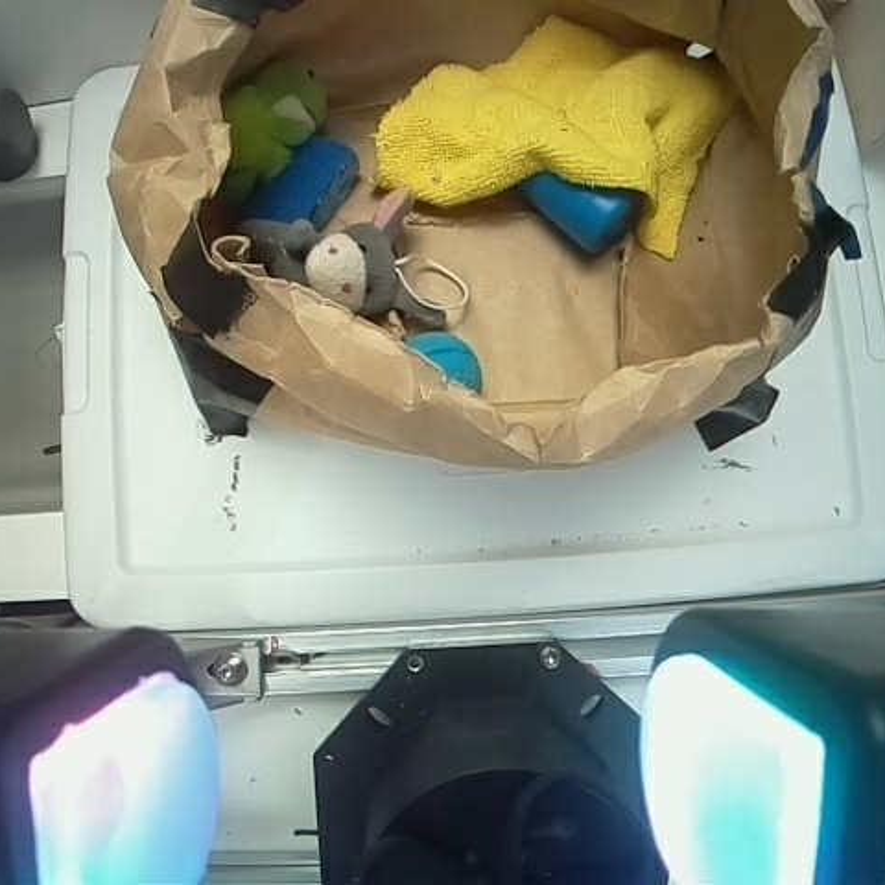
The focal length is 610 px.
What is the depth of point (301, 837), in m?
0.286
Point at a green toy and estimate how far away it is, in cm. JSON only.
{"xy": [270, 111], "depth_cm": 26.6}
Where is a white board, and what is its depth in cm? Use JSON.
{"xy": [489, 535], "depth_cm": 28.5}
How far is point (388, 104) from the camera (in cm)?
29.5
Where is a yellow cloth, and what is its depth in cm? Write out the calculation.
Position in the image: (554, 111)
Opposite edges: (410, 90), (702, 163)
Span in the image = √((702 - 410)² + (163 - 90)²) = 301 px
Actual span ≈ 14.0 cm
Distance = focal length · actual span / span in the image = 610 · 14.0 / 301 = 28.4 cm
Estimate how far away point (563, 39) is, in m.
0.283
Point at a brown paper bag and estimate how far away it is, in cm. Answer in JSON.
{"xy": [380, 391], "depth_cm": 16.8}
